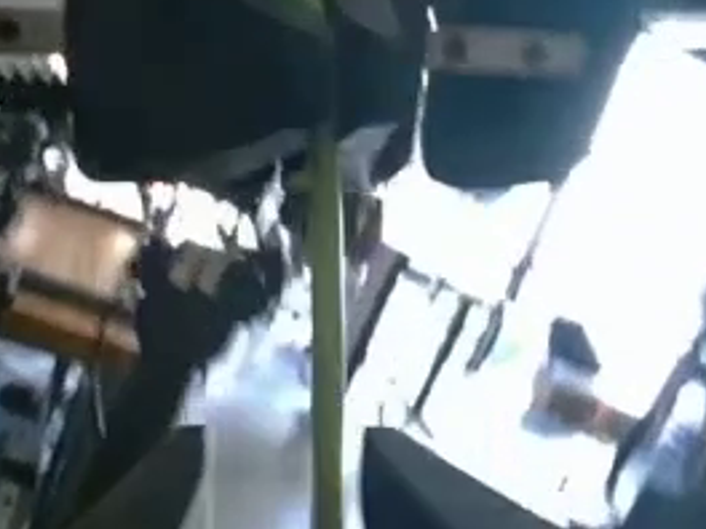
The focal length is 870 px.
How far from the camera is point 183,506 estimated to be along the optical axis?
0.257 feet

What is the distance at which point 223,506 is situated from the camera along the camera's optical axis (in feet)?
9.846

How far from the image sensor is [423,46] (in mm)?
190

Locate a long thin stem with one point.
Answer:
[319,386]

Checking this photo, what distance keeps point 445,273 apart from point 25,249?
3261mm

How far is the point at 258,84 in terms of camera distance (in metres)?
0.149

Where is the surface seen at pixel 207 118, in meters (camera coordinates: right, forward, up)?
(-0.027, 0.156, 0.026)

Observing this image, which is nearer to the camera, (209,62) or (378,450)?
(378,450)

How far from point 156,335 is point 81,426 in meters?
1.197

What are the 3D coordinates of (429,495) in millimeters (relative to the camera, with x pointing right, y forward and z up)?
(7, 84, -22)

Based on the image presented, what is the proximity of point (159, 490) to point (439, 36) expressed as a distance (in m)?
0.151

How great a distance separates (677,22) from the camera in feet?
15.096

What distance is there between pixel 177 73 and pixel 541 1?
9.8 centimetres

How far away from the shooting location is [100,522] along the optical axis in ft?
0.243

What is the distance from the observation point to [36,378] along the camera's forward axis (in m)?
2.551

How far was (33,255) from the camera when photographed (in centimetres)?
165.1

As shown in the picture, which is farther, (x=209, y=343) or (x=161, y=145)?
(x=209, y=343)
